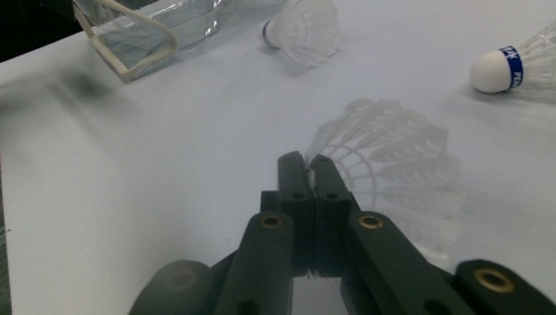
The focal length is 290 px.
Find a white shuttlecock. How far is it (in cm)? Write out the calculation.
Position in the image: (302, 29)
Edge pixels: (262, 33), (338, 33)
Apparent size = 338 - 262 = 76 px
Real size ≈ 7.4 cm
Depth = focal length · real size / apparent size = 290 · 7.4 / 76 = 28.2 cm
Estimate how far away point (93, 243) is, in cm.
16.6
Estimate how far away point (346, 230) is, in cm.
7.1
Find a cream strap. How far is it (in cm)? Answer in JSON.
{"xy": [127, 74], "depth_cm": 30.0}
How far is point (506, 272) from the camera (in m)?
0.06
